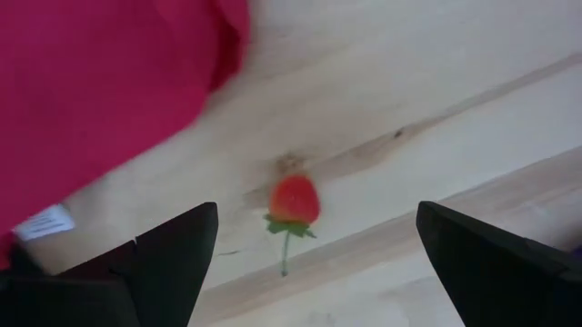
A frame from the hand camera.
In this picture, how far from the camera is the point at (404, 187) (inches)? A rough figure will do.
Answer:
6 in
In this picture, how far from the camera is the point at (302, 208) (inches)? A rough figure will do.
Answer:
6 in
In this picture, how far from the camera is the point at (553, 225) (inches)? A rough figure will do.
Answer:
7 in
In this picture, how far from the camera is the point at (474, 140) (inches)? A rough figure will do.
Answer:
6 in
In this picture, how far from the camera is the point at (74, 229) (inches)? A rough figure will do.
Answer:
6 in
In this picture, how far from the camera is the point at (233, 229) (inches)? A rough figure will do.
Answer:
6 in
